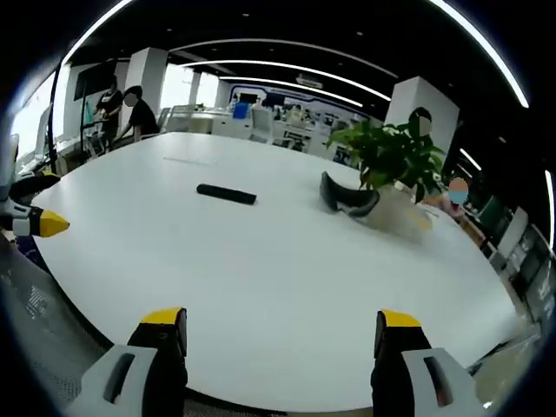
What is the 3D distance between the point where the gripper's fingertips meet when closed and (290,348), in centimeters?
9.8

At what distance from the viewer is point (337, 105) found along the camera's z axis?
4.354 m

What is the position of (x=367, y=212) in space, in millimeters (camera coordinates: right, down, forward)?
(229, -27, 433)

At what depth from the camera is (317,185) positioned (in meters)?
0.613

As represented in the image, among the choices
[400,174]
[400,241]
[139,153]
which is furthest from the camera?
[139,153]

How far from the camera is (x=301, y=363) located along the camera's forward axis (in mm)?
157

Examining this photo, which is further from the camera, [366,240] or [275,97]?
[275,97]

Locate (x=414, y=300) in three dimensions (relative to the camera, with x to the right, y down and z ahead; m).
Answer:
(0.260, 0.148, 0.257)

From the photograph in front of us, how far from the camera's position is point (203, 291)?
21.0 centimetres

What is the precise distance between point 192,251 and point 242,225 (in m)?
0.113

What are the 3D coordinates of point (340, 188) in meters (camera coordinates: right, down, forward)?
(0.170, -0.094, 0.484)

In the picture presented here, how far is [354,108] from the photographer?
4.273m

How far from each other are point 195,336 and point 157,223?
22.3 centimetres

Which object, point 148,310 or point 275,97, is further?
point 275,97

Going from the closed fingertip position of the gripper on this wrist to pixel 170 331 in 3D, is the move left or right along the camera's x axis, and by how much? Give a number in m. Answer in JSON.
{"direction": "left", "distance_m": 0.066}

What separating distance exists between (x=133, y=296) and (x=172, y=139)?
3.242 feet

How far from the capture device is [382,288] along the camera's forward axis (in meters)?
0.272

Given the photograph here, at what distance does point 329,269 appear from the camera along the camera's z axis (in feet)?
0.957

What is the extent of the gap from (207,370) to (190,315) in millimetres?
69

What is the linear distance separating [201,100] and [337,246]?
5985 mm

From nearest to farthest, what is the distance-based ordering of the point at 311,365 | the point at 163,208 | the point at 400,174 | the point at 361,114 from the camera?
the point at 311,365 → the point at 163,208 → the point at 400,174 → the point at 361,114

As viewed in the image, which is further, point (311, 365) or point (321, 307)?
point (321, 307)

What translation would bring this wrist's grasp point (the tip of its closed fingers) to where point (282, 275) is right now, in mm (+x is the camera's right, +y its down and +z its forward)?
(-5, 23, 135)

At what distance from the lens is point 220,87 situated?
4578mm

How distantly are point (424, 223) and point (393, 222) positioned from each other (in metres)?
0.133

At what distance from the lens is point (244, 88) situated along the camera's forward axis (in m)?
4.664

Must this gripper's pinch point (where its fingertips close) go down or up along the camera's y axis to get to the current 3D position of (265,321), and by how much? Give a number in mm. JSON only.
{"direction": "down", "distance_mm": 62}
